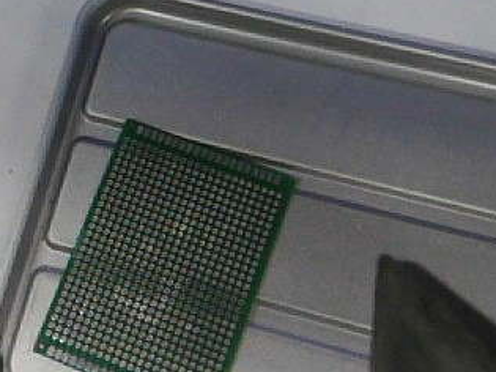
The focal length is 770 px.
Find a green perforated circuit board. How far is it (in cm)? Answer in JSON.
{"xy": [162, 276], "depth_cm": 24.7}
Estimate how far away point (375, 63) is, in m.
0.258
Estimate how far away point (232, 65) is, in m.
0.262
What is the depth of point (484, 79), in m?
0.253
